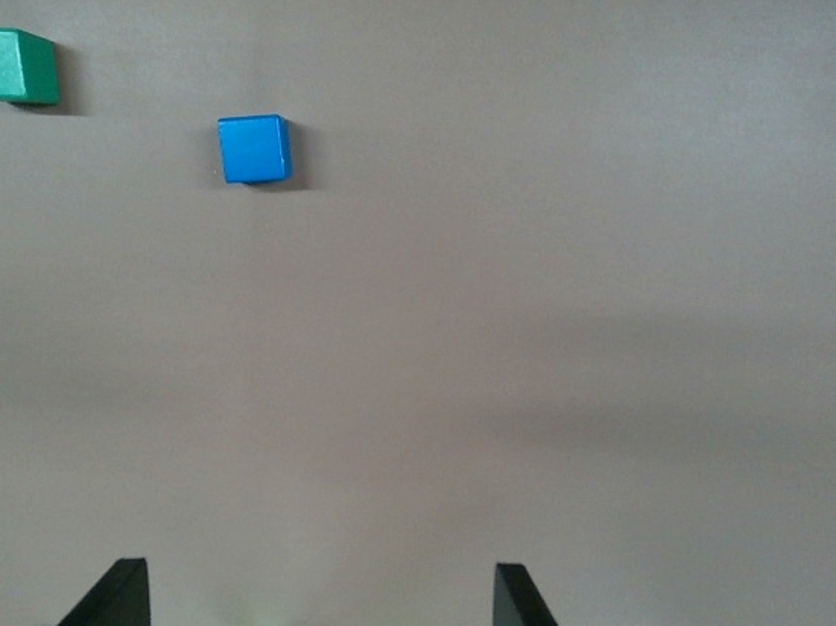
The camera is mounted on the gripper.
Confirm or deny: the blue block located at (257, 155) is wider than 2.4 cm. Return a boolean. true
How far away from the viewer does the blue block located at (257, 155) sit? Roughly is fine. 19 in
